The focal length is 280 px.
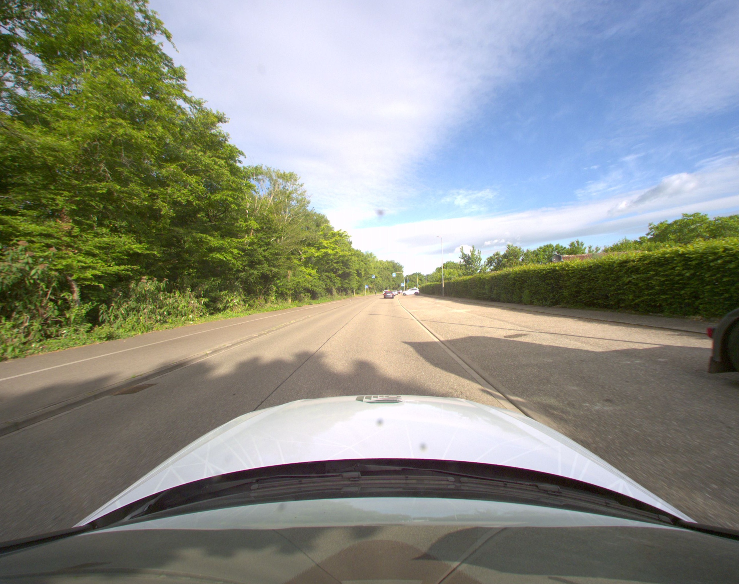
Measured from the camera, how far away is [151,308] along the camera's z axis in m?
12.1

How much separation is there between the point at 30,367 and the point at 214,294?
10.5 meters

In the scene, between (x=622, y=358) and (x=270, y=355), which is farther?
(x=270, y=355)

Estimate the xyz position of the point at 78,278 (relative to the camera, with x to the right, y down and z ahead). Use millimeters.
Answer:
(-10372, -409, 9672)

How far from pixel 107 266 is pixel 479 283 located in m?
24.2

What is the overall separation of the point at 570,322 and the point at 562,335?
2.53 meters

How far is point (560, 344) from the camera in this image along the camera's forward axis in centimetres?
652

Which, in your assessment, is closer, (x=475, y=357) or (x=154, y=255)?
(x=475, y=357)

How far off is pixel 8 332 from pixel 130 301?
13.7 ft

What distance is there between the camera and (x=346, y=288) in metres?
60.4

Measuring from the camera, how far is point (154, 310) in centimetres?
1215

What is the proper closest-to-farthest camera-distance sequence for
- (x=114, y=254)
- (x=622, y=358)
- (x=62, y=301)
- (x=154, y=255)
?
(x=622, y=358) < (x=62, y=301) < (x=114, y=254) < (x=154, y=255)

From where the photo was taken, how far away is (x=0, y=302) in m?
7.85

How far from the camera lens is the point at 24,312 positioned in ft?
26.6

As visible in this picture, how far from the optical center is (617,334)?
275 inches

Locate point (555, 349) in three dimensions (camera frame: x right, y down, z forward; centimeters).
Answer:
(405, 131, 620)

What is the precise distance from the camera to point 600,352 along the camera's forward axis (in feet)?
18.5

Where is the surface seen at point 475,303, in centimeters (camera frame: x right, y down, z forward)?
(787, 99, 2165)

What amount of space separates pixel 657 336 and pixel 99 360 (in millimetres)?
13688

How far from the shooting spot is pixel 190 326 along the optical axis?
44.3 feet

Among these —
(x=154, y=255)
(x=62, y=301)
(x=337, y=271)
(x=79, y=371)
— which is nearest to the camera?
(x=79, y=371)

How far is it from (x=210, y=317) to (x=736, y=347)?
1980 centimetres

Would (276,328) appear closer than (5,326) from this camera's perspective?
No
